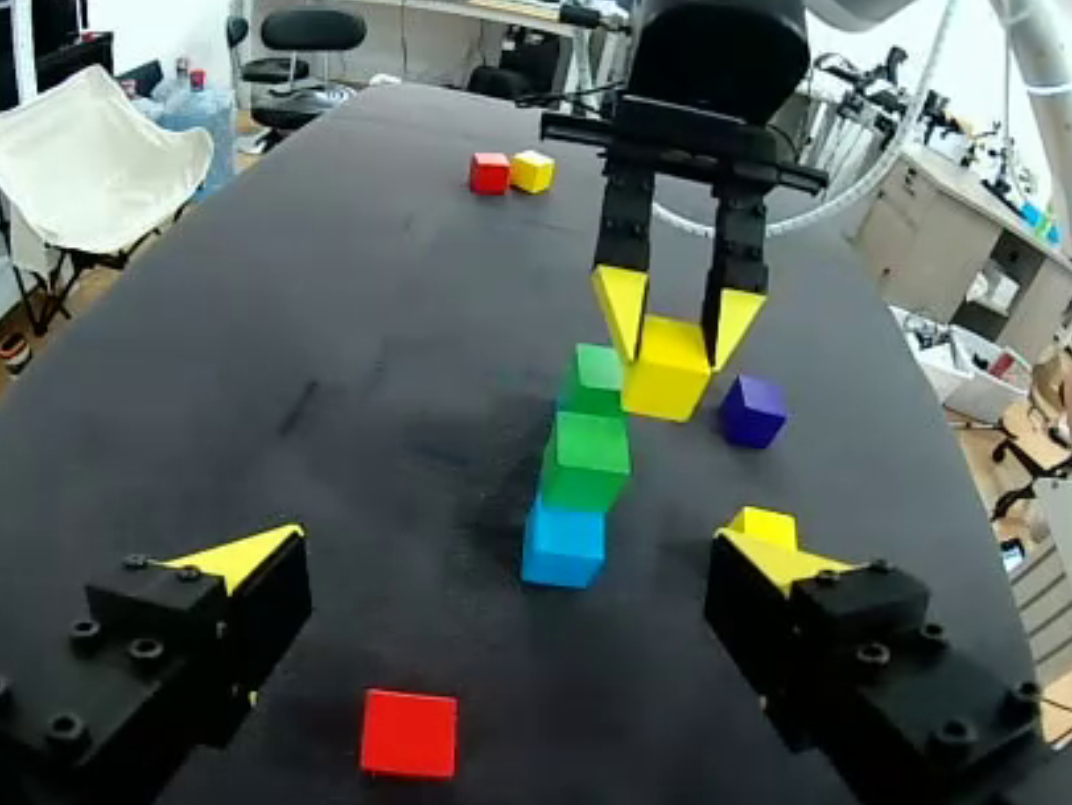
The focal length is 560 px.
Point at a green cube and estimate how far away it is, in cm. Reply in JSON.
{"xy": [590, 465], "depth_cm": 21.5}
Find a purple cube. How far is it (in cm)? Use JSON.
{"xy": [753, 407], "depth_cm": 30.5}
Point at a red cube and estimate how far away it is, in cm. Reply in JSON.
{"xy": [407, 729], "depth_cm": 14.9}
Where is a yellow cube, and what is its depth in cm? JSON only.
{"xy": [529, 170], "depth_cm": 52.7}
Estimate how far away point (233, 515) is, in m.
0.228
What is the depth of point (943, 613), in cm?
23.1
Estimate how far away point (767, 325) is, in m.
0.433
